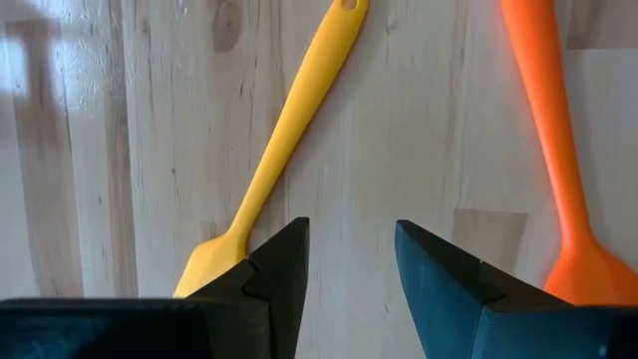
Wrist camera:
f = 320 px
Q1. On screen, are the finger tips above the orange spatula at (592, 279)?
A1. Yes.

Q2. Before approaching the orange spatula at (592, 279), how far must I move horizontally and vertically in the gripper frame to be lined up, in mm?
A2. 104mm to the right / 29mm down.

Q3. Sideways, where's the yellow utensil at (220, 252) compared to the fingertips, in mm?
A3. 65mm to the left.

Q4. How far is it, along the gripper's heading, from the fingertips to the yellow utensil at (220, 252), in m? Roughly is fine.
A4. 0.06m.

